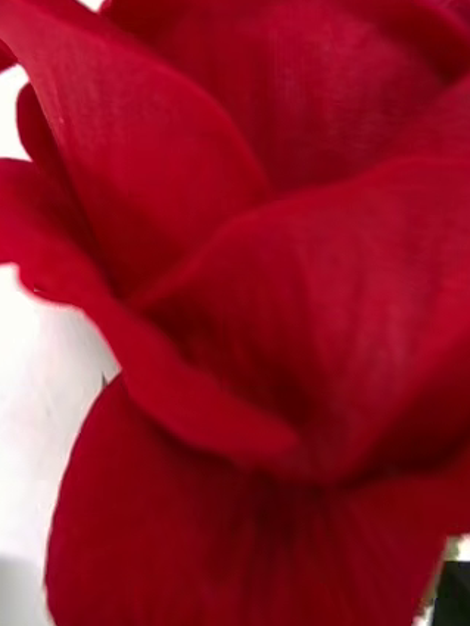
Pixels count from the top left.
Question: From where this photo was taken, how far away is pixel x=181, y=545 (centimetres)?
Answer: 6.8 cm

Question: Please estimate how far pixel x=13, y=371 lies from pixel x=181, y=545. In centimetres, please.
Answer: 5.6 cm

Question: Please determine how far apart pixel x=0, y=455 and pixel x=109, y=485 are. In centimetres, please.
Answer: 5.2 cm

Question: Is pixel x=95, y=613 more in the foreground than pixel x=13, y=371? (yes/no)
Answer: Yes

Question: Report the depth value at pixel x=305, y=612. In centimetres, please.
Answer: 6.6 cm

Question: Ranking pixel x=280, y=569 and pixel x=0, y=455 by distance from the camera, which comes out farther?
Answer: Pixel x=0, y=455

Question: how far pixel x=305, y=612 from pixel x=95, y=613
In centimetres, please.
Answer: 2.3 cm

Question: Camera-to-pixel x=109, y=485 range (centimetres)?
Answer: 6.9 cm

